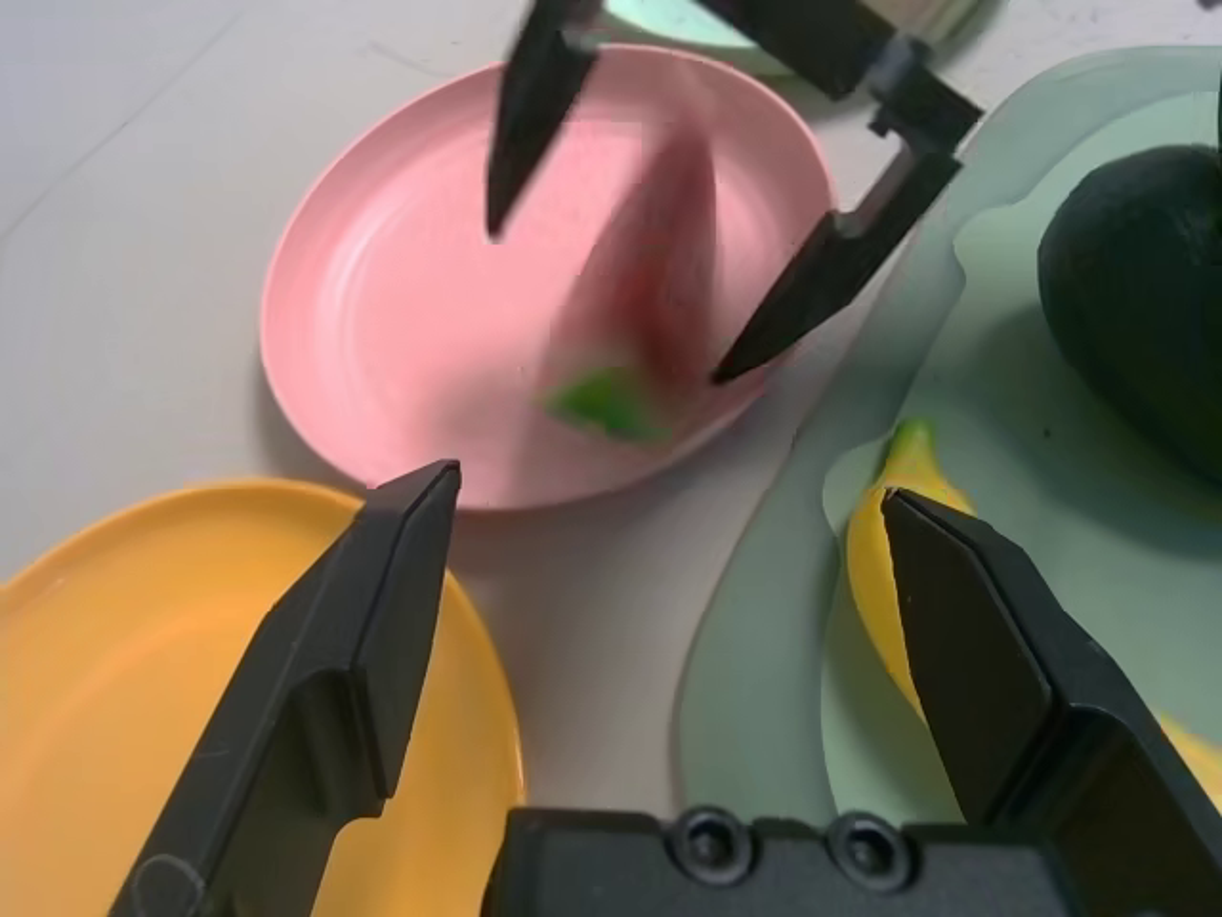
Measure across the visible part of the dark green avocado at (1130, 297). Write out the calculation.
True size ≈ 6.6 cm
Edges: (1130, 155), (1130, 423)
Size in pixels = 423 − 155 = 268 px
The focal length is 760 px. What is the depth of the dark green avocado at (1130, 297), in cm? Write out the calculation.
Distance = focal length × true size / size in pixels = 760 × 6.6 / 268 = 18.7 cm
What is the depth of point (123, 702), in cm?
22.6
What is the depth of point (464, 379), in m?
0.26
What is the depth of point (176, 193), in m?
0.33
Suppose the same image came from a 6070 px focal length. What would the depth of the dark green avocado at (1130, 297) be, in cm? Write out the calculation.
Distance = focal length × true size / size in pixels = 6070 × 6.6 / 268 = 149.5 cm
